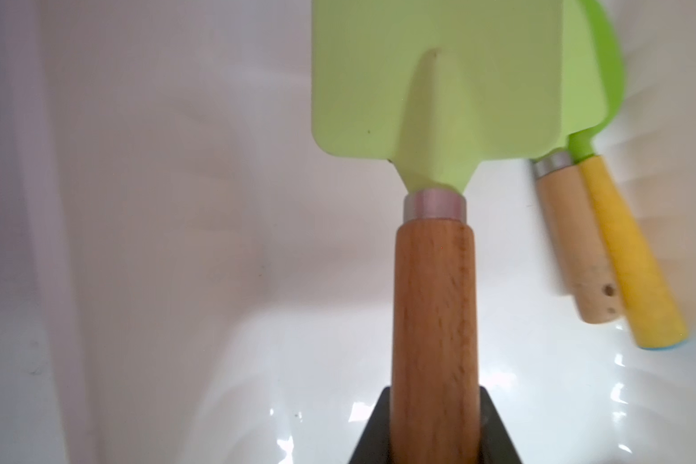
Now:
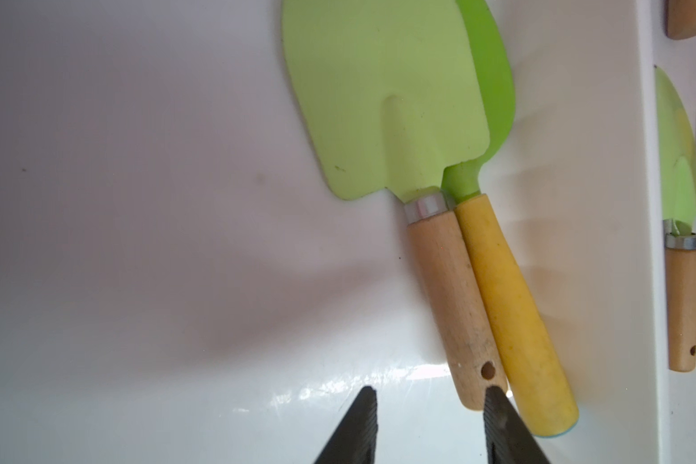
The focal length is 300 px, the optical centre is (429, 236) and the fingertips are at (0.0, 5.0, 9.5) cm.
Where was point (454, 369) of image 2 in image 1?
[578, 290]
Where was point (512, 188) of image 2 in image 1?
[624, 153]
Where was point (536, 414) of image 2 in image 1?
[651, 328]
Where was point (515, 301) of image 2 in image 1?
[631, 236]
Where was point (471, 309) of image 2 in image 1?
[594, 240]
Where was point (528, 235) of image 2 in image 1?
[640, 191]
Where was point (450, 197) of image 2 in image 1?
[572, 156]
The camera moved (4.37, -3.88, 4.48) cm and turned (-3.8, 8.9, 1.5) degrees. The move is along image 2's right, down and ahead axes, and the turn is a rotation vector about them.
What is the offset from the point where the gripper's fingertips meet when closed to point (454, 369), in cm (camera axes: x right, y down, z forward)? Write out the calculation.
In image 1: (578, 290)
Lens distortion: small
With the camera's turn undone = (578, 290) rotated by (3.8, -8.9, -1.5) degrees = (524, 264)
Parallax in y = 264 - 369 = -105 px
Pixels from centre = 264 - 236 = 28 px
Depth = (focal length * move down - pixels from centre * move ahead) / parallax = (300 * (-3.88) - 28 * 4.48) / (-105) = (-1164 - 125.44) / (-105) = -1289.44 / (-105) = 12.3 cm
Right of the camera: about 1.0 cm
Down from the camera: about 5.1 cm
Offset = (right, down, depth) - fingertips = (1.0, 5.1, 12.3) - (0.0, 5.0, 9.5) = (1.0, 0.1, 2.8) cm
If I closed now, would that point be between the fingertips? no
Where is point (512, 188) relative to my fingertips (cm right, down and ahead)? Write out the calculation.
In image 1: (624, 153)
Lens distortion: small, but non-square pixels can throw off triangulation
Depth: about 14.7 cm
Right of the camera: about 4.1 cm
Down from the camera: about -2.2 cm
Offset = (right, down, depth) - fingertips = (4.1, -2.2, 14.7) - (0.0, 5.0, 9.5) = (4.1, -7.2, 5.2) cm
If I closed now, would that point be between the fingertips? no
